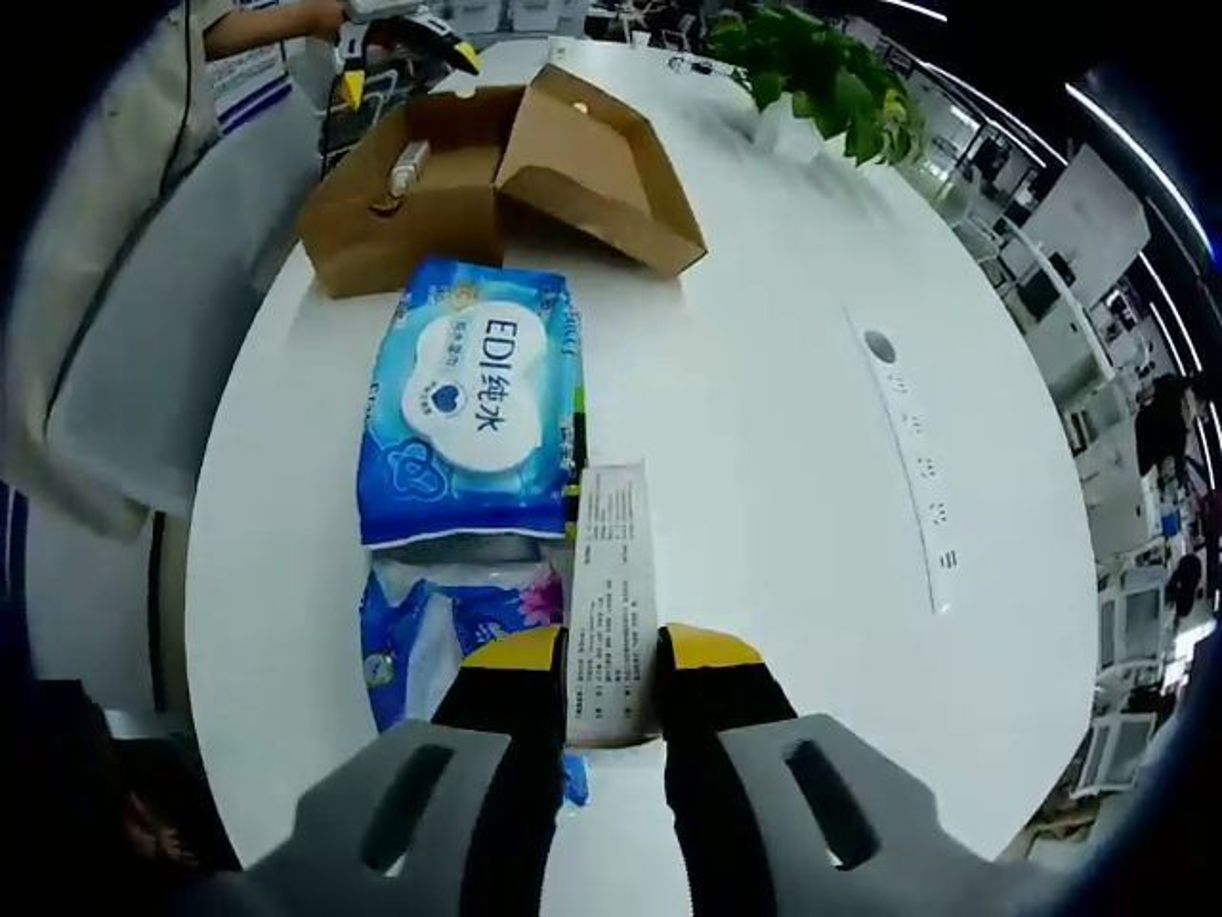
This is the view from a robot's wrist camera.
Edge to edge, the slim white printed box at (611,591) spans 2.6 cm.
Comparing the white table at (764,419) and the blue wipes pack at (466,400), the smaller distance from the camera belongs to the blue wipes pack.
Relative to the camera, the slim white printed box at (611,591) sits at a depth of 12.4 cm.
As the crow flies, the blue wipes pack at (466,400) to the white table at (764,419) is 19.3 cm.
